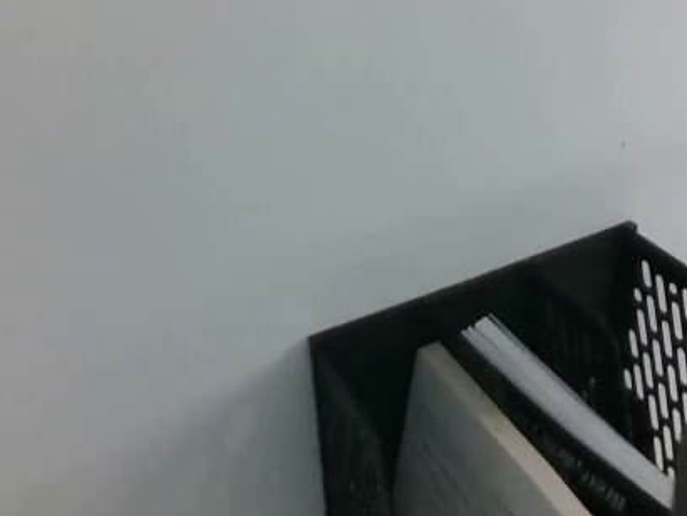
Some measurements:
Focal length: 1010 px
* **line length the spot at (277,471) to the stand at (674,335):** 30.6 cm
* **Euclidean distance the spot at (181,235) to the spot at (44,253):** 7.8 cm
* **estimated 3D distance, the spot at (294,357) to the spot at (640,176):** 29.0 cm
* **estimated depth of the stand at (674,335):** 74.8 cm
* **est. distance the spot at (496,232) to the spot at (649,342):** 16.6 cm
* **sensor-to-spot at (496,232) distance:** 70.0 cm
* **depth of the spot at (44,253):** 56.0 cm
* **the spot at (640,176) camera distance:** 74.1 cm
